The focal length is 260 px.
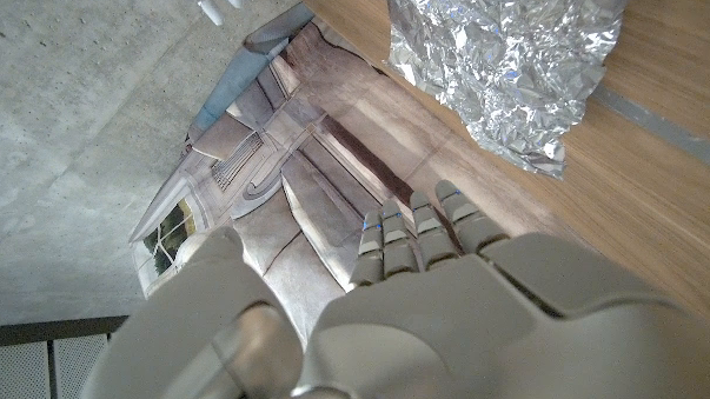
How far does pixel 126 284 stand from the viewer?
1.17 m

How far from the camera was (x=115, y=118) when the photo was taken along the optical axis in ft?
2.51

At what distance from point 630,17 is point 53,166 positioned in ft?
3.94

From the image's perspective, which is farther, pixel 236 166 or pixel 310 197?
pixel 236 166

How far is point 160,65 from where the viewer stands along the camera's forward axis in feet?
2.47

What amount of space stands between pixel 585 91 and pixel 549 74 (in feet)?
0.11

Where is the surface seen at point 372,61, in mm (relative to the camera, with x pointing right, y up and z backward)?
(46, 334, -704)

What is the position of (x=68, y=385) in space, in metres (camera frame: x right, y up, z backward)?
(-1.113, -0.666, -0.982)

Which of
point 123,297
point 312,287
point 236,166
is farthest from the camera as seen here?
point 123,297

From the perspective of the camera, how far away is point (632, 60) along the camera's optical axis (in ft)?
0.69

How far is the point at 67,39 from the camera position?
61.7 centimetres

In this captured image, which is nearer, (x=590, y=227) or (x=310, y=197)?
(x=590, y=227)

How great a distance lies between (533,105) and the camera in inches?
11.33

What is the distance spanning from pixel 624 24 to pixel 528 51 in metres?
0.07

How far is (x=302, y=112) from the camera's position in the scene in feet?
2.51

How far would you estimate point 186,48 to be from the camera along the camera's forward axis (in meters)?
0.77

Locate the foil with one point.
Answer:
(506,60)

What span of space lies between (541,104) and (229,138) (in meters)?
0.83
